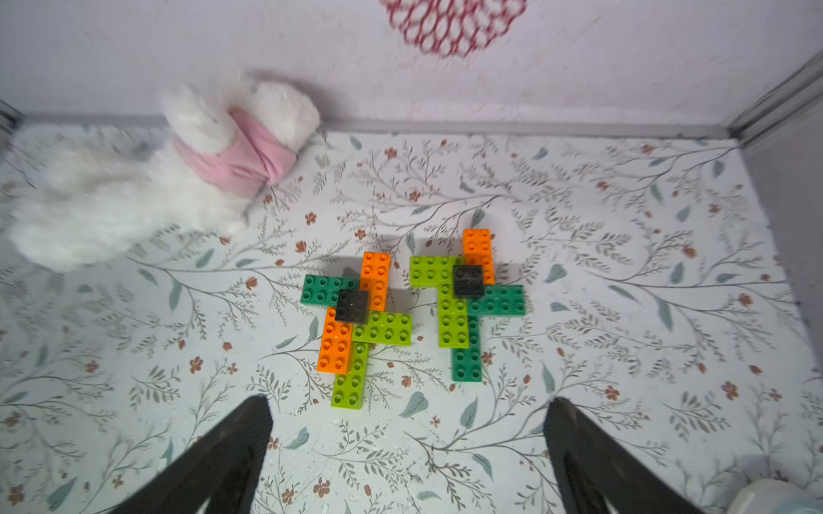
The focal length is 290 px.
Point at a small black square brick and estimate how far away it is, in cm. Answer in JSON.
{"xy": [352, 298], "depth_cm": 32.1}
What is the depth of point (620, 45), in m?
0.370
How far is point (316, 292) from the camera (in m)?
0.342
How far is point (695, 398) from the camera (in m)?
0.330
